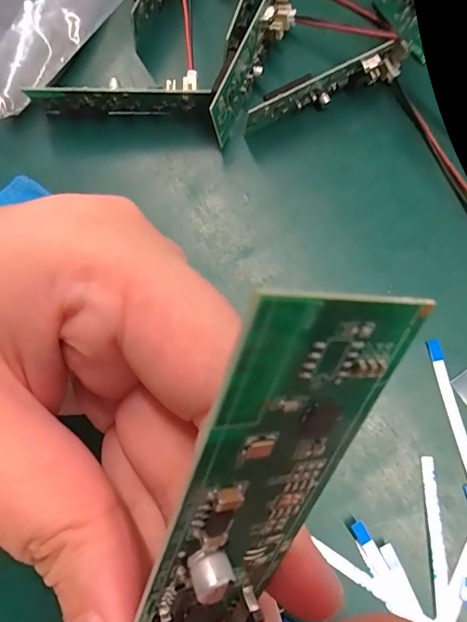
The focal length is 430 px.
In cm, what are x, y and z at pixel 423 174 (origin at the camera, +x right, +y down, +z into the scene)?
(8.2, -5.9, 18.5)

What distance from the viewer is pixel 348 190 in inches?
7.22

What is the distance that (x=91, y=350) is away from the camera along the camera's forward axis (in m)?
0.071

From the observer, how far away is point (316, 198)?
0.603 feet

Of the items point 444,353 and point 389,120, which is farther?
point 389,120

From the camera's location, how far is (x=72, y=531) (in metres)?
0.069

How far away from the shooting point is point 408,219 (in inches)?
7.05

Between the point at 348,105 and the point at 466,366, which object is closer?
the point at 466,366

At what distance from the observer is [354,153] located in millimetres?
187

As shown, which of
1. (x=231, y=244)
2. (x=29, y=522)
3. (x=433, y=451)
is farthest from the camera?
(x=231, y=244)

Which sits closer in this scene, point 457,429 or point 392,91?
point 457,429

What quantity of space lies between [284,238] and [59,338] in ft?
0.409

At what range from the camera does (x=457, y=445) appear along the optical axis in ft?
0.515

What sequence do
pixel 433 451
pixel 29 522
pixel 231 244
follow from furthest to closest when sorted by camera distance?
pixel 231 244 > pixel 433 451 > pixel 29 522

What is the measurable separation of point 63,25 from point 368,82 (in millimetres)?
140

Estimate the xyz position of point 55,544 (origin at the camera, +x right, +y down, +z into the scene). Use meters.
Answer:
(-0.029, 0.038, 0.069)

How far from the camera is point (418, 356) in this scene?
16.6cm

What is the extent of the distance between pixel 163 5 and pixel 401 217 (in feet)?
0.505

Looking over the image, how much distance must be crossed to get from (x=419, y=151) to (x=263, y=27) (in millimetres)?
86

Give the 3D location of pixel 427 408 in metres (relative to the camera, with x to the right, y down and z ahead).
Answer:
(0.073, 0.037, 0.161)

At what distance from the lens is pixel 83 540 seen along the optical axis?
0.069 meters

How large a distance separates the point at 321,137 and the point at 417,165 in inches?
1.70

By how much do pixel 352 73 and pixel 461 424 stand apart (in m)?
0.150
